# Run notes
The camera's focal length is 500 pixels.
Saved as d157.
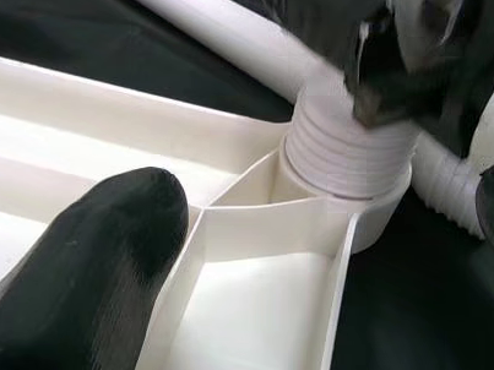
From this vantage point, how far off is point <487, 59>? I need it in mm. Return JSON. {"value_mm": 101}
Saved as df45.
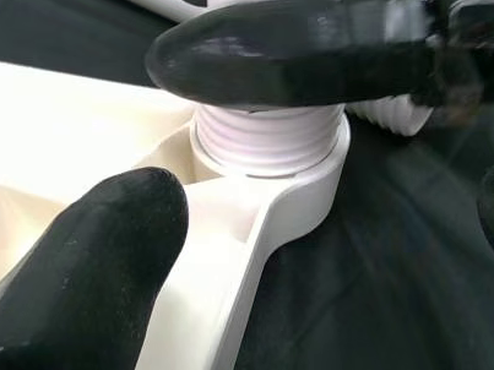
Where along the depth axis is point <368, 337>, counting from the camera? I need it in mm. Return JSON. {"value_mm": 149}
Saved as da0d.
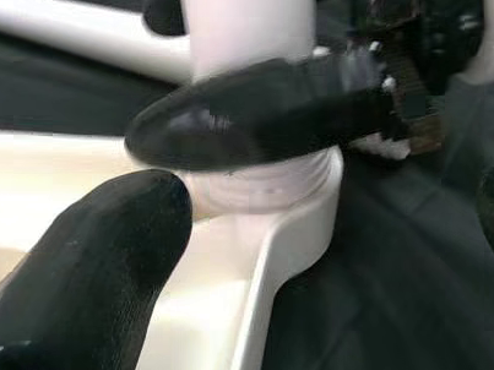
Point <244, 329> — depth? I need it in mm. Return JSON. {"value_mm": 133}
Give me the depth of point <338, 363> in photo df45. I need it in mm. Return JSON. {"value_mm": 144}
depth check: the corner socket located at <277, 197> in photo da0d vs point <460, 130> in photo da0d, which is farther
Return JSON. {"value": "point <460, 130> in photo da0d"}
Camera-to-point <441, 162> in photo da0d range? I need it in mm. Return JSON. {"value_mm": 213}
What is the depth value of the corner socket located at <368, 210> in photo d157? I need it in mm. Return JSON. {"value_mm": 182}
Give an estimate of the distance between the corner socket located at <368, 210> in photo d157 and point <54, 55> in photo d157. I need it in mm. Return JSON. {"value_mm": 172}
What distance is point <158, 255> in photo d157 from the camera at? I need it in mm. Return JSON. {"value_mm": 86}
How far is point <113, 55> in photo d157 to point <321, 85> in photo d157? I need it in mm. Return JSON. {"value_mm": 134}
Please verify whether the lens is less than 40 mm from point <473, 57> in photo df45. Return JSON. {"value": false}
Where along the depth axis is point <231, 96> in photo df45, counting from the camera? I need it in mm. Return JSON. {"value_mm": 118}
